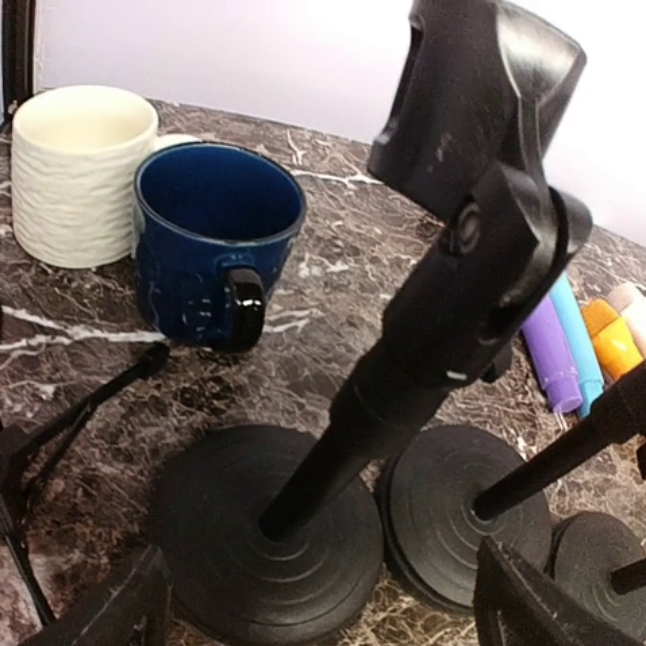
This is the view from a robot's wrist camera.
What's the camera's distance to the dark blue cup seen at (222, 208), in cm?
approx. 27.6 centimetres
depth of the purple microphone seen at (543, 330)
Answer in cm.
approx. 33.7 centimetres
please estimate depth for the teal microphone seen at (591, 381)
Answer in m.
approx. 0.321 metres
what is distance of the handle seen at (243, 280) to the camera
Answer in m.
approx. 0.196 metres
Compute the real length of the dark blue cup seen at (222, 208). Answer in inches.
approx. 4.5 inches
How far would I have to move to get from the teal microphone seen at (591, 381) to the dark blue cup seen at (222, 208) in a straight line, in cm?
approx. 30.3 centimetres
